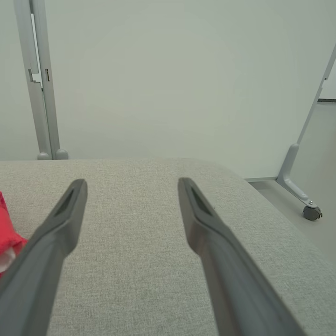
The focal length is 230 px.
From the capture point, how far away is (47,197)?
30.6cm

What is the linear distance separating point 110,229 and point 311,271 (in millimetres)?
238

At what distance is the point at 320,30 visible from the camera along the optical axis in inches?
31.85

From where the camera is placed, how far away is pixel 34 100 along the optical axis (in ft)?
2.02

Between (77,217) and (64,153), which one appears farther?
(64,153)

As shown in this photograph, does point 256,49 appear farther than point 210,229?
Yes

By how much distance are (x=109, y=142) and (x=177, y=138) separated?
0.803ft

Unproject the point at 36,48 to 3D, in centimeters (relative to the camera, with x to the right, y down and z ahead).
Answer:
(-35.4, -32.9, 56.7)

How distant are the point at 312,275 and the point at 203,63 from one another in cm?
63.9

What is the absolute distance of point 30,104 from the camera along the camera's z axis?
0.61 meters

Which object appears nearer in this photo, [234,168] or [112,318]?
[112,318]

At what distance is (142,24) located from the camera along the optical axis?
631 millimetres

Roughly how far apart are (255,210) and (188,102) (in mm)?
501

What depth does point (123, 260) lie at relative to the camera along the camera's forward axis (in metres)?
0.24

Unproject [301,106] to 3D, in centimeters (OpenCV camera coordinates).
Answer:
(48.7, -22.7, 93.8)

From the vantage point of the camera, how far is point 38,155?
692 millimetres

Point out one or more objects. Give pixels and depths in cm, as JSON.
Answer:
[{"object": "caster leg", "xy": [311, 212], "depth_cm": 99.1}, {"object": "grey partition post", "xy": [40, 79], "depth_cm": 59.9}]

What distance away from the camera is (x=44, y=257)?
0.204ft
